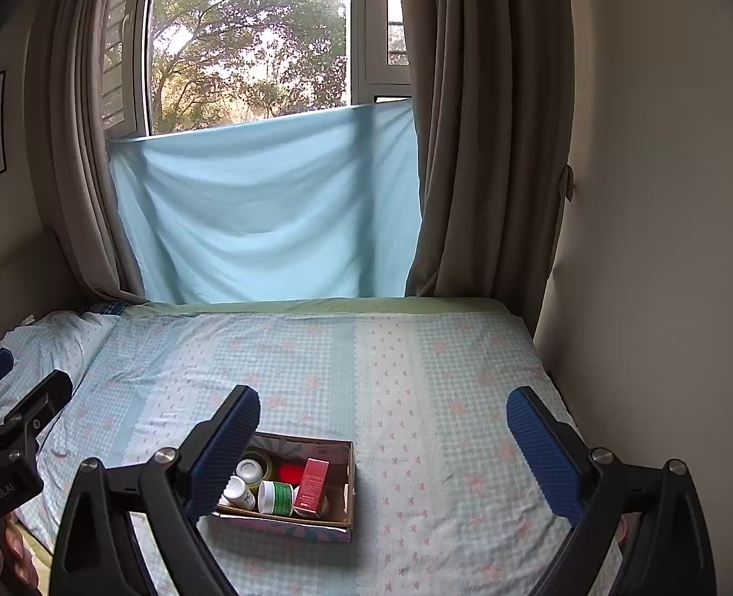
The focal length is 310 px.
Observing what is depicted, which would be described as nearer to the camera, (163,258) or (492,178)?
(492,178)

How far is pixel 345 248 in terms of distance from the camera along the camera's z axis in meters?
1.178

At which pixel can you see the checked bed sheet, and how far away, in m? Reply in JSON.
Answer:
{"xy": [430, 388], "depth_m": 0.733}

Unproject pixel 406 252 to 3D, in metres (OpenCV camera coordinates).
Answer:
(0.154, -0.176, 1.191)

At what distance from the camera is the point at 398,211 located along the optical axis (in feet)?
3.614

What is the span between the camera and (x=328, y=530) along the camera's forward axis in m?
0.411

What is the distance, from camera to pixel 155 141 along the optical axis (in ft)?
2.960

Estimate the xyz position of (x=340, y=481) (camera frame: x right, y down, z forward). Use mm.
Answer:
(-56, 367, 547)

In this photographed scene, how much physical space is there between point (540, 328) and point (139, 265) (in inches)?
69.42

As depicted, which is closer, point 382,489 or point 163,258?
point 382,489

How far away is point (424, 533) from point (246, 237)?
111.5 centimetres

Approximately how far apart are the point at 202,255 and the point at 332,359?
77.3 centimetres

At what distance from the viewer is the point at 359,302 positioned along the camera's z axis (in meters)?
1.030

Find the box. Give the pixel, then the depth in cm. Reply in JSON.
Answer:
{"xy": [351, 484], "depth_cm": 46.1}

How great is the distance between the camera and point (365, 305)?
101.6 centimetres

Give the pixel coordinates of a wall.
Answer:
(658, 260)

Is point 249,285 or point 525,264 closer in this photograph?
point 525,264

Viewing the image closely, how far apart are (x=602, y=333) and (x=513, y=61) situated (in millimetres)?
812

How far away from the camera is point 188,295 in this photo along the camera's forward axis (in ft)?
4.281

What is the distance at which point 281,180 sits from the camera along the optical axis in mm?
1027
